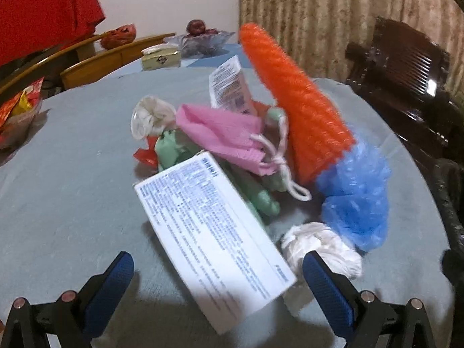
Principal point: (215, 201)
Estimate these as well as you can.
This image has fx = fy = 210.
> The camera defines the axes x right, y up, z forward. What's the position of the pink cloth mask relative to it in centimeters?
(0.4, 4.1, 13.2)
